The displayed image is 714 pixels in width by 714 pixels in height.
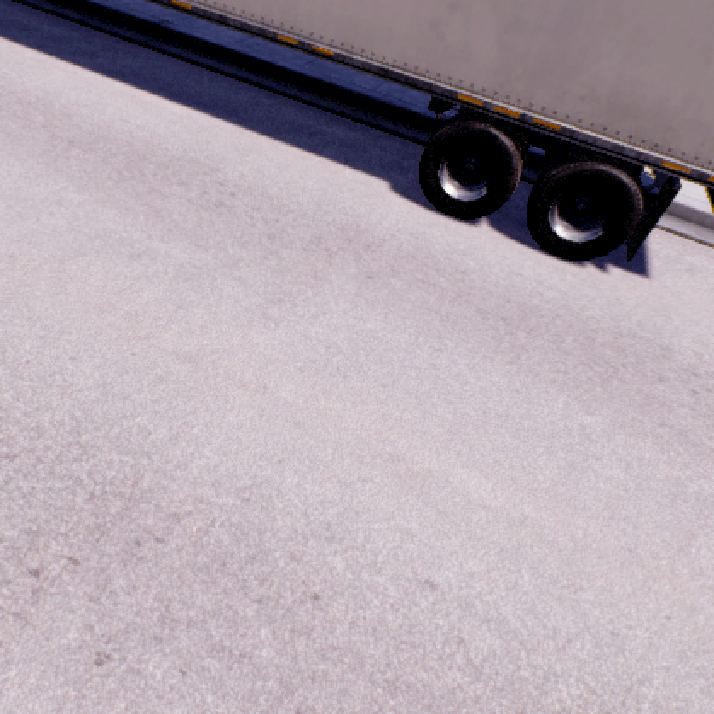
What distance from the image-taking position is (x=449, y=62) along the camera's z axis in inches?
218

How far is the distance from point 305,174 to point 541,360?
3.50 meters

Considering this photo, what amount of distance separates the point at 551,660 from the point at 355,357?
232 centimetres

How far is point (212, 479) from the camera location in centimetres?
321

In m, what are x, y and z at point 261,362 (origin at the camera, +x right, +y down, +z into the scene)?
(-0.73, 0.04, 4.03)

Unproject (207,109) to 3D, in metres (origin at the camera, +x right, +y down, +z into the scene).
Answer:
(-2.07, -3.39, 7.24)

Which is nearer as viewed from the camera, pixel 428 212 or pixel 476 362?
pixel 476 362

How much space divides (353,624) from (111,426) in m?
1.84

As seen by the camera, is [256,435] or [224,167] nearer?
[256,435]

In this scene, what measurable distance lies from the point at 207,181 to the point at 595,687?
17.8 ft

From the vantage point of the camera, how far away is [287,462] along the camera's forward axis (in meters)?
3.45

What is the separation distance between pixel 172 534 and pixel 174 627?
19.3 inches

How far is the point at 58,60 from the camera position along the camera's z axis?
289 inches

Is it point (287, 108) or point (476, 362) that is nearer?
point (476, 362)

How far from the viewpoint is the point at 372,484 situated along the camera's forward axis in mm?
3503

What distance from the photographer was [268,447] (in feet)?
11.5

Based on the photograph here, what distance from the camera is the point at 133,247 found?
465 centimetres

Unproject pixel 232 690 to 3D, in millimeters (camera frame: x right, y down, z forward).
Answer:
(-579, 1530, 2468)

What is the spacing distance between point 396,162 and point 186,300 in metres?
4.18

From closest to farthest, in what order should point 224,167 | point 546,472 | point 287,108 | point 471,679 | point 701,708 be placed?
point 471,679, point 701,708, point 546,472, point 224,167, point 287,108

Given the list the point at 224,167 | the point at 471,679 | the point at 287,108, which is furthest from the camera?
the point at 287,108

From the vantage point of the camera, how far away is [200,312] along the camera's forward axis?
426 centimetres

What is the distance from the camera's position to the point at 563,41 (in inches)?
204
